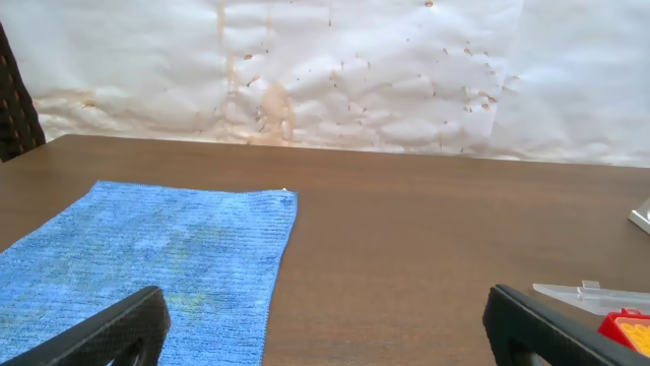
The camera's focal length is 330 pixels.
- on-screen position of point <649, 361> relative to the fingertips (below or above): Below.
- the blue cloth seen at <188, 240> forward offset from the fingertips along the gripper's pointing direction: 230 millimetres.
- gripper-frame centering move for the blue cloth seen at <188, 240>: 166 millimetres to the left and 154 millimetres down.
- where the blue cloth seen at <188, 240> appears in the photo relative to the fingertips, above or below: Above.
